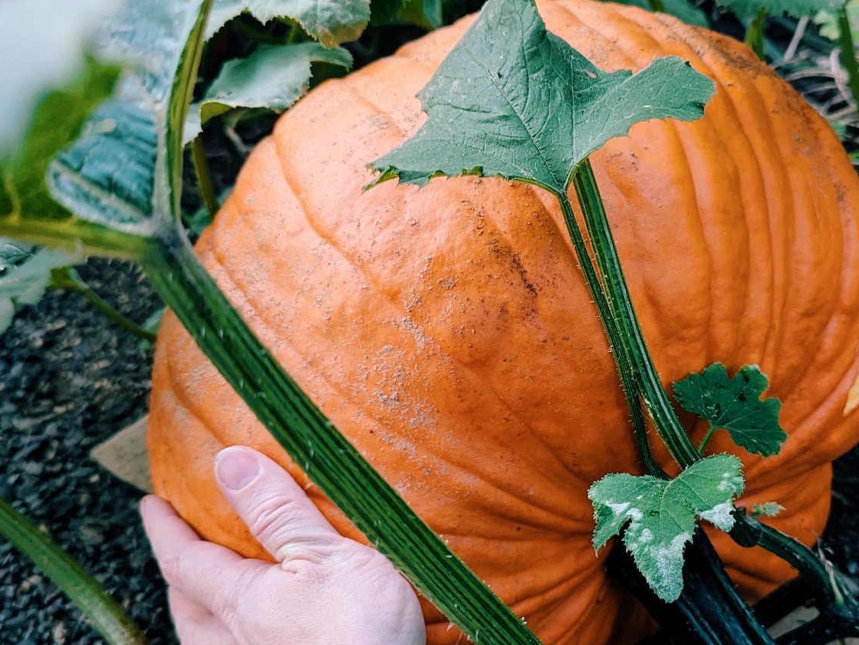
If I'm looking through this camera, how far away is the green leaf seen at 532,104? Answer in cm. It's about 53.6 cm away.
Let me know the depth of the large ripe pumpkin seen at 523,329. Answer in cm. Around 62.0 cm.
Say the depth of the green vine stem seen at 630,317. Answer in cm. About 57.0 cm.
